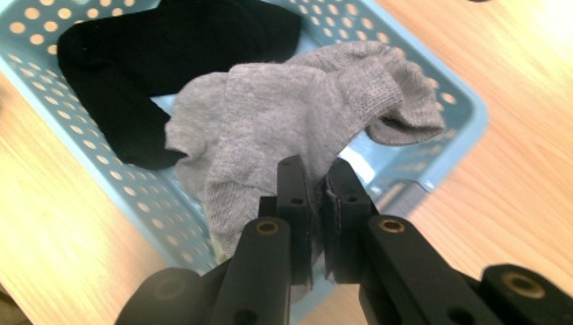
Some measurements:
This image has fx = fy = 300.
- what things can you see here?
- a light blue basket with holes, a grey sock, a black sock, a wooden surface and the black gripper.
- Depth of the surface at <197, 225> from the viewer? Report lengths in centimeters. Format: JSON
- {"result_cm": 24.4}
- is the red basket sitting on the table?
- the basket on the table is light blue, not red.
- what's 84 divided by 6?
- it's 14
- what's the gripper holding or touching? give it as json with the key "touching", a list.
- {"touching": ["grey sock"]}
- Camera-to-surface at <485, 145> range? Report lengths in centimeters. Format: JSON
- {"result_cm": 26.0}
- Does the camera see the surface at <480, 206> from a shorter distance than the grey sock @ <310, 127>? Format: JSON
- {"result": false}
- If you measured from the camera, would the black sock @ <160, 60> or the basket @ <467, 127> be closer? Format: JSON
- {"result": "basket"}
